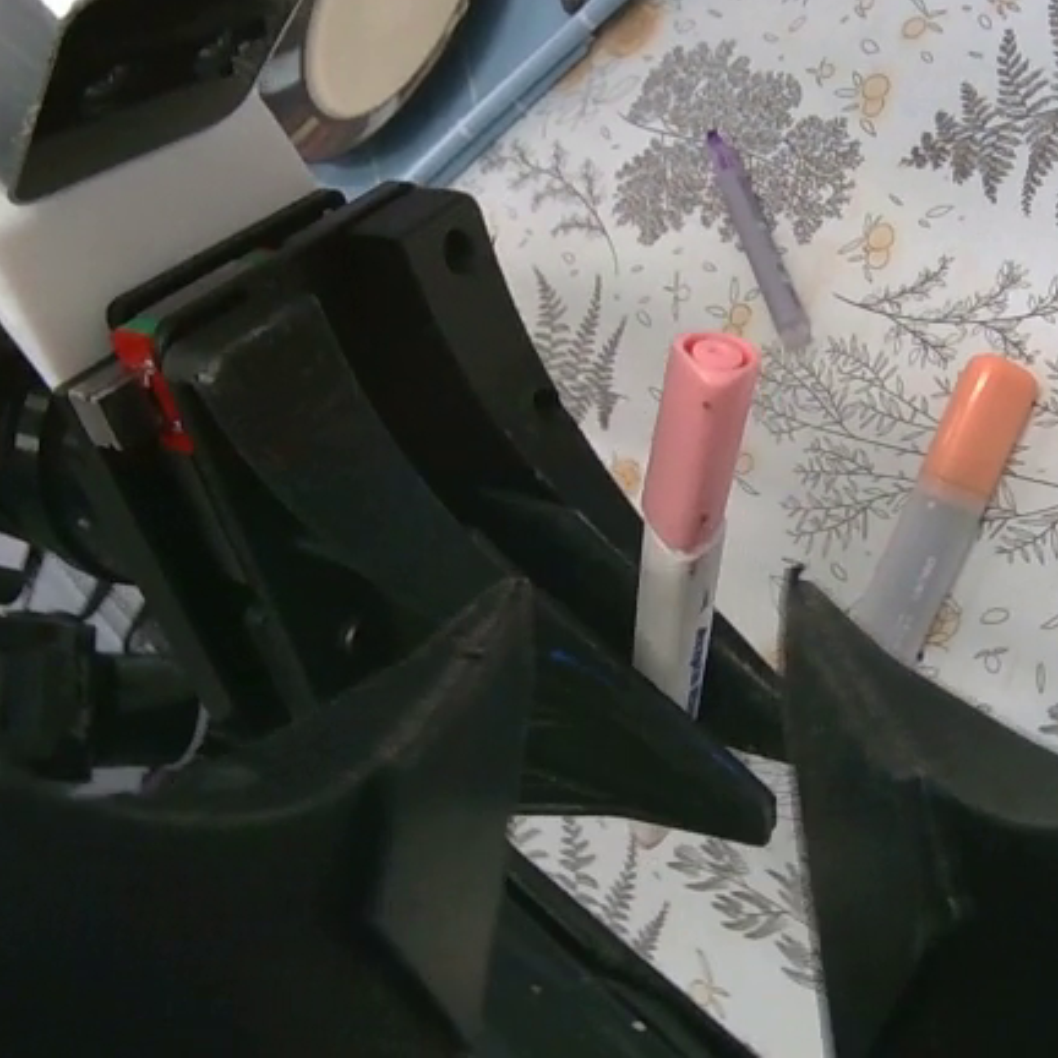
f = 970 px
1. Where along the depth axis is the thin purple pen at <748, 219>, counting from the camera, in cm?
about 36.2 cm
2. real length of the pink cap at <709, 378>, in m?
about 0.033 m
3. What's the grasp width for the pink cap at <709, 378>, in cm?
about 1.2 cm
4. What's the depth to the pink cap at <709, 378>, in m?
about 0.126 m
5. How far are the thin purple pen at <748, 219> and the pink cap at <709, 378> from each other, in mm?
about 252 mm
